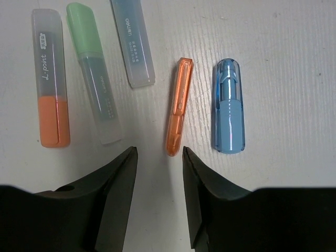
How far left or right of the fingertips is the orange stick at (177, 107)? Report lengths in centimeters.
1.4 cm right
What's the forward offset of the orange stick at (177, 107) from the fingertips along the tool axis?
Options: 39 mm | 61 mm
39 mm
